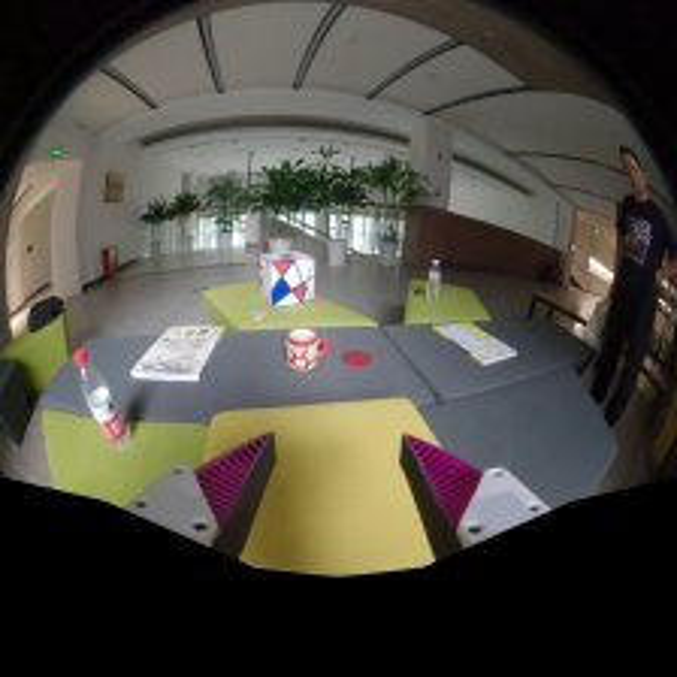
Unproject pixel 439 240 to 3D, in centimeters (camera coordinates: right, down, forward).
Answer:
(191.7, -185.3, 454.3)

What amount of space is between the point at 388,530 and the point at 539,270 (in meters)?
7.869

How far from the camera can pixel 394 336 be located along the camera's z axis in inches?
38.01

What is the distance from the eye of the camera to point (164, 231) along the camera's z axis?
17.402 feet

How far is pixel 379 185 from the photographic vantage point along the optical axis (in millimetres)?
3713

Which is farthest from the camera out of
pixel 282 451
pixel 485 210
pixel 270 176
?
pixel 485 210

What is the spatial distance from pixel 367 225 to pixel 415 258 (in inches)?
97.64

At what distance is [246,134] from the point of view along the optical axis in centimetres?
449.8

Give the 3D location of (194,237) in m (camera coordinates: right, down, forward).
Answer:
(-3.965, -2.763, 6.116)

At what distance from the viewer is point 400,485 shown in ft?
1.237

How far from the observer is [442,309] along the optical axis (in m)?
1.304

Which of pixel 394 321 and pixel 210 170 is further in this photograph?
pixel 210 170

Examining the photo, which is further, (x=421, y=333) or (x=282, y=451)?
(x=421, y=333)

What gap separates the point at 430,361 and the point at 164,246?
7.254 meters

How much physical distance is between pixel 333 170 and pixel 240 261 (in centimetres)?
225.9

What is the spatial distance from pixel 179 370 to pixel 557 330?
1919 mm

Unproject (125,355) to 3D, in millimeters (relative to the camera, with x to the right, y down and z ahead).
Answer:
(-755, 62, 700)

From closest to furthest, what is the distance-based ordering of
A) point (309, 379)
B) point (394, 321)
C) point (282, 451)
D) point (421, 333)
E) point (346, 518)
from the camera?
point (346, 518), point (282, 451), point (309, 379), point (421, 333), point (394, 321)

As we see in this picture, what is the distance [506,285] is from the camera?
4287 millimetres

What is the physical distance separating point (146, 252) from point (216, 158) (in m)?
3.622

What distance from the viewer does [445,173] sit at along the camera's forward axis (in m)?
3.866

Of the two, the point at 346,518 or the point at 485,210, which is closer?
the point at 346,518

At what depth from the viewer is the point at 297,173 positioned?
3239 millimetres
